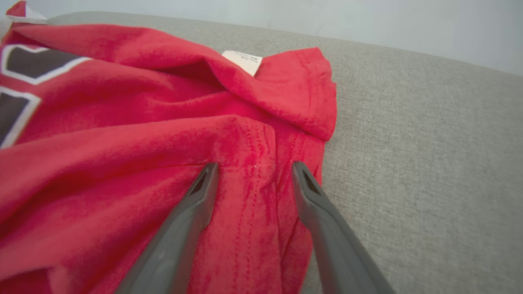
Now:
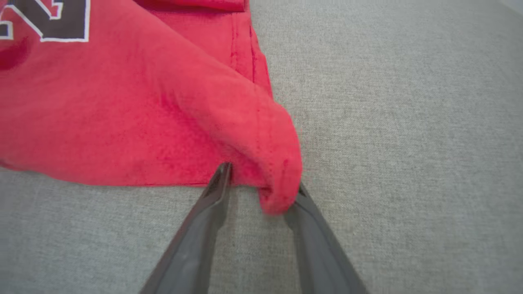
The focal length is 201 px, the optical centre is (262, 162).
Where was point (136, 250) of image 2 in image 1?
out of view
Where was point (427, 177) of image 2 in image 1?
out of view
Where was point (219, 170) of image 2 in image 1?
on the gripper
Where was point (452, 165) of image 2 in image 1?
out of view
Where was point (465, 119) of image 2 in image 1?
out of view
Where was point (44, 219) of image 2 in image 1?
out of view
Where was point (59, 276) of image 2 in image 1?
out of view
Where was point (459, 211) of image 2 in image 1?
out of view
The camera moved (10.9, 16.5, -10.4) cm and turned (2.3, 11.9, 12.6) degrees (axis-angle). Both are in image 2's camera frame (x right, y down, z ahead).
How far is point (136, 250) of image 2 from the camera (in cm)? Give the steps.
Match in image 1: out of view, so can't triangulate
Estimated depth ≈ 10.0 cm
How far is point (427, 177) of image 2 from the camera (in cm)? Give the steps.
Match in image 1: out of view, so can't triangulate
Estimated depth ≈ 10.5 cm
